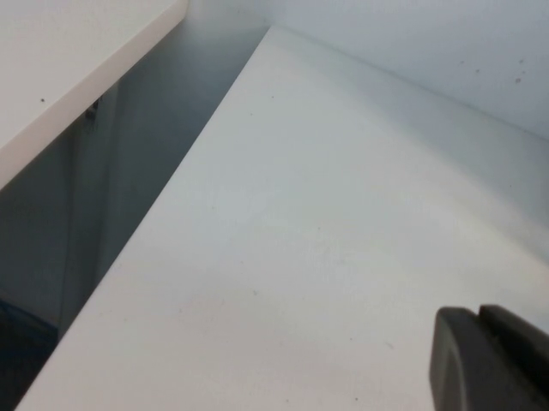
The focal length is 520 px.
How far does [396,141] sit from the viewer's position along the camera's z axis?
46.9 cm

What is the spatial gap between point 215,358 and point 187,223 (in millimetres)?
89

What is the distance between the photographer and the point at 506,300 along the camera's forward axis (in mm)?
357

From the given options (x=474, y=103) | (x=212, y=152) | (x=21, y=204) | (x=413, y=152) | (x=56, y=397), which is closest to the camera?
(x=56, y=397)

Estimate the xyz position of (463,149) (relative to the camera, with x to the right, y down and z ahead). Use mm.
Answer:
(185, -61, 501)

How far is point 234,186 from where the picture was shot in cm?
34.6

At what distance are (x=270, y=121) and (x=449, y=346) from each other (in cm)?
34.0

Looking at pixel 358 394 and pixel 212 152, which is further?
pixel 212 152

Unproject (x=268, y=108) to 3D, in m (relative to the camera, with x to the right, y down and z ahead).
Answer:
(-0.003, -0.088, 0.436)

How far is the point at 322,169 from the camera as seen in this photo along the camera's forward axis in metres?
0.397

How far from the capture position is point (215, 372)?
243 mm

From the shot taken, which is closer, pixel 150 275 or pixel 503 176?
pixel 150 275

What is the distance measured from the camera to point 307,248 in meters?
0.327

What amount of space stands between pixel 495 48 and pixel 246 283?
1.312 ft

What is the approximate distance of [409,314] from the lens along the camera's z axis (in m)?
0.315

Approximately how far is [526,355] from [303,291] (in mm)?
211

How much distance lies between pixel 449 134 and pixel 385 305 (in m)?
0.265

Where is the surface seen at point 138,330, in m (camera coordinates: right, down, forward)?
(-0.062, 0.055, 0.244)

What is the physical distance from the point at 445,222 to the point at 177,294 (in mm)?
230

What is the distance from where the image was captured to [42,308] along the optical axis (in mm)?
911

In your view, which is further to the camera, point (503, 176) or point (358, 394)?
point (503, 176)

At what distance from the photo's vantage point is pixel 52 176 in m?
0.690

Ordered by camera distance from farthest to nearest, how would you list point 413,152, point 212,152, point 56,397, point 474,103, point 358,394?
point 474,103, point 413,152, point 212,152, point 358,394, point 56,397
